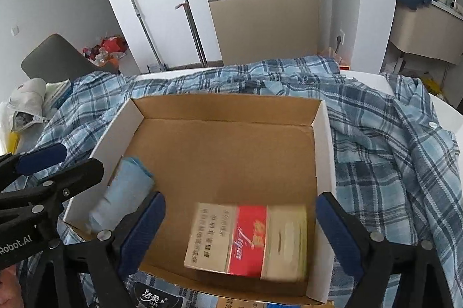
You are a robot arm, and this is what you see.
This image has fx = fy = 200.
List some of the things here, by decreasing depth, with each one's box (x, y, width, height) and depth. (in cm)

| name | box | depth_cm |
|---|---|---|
| open cardboard box | [64, 94, 272, 211] | 21.8 |
| red beige cigarette carton | [184, 203, 123, 79] | 13.3 |

